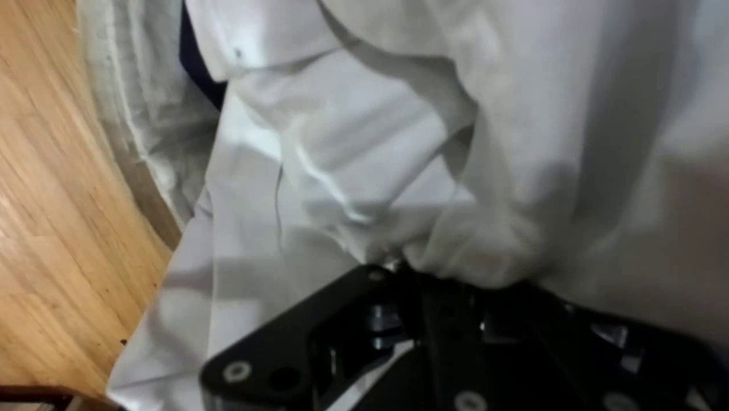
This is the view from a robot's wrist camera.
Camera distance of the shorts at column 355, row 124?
~12.4 cm

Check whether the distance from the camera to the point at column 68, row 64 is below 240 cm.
yes

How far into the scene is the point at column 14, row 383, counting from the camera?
~187.7 cm

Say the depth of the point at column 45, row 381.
~184.8 cm

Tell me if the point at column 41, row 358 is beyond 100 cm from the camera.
yes

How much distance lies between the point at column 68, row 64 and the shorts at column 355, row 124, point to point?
~114.8 cm

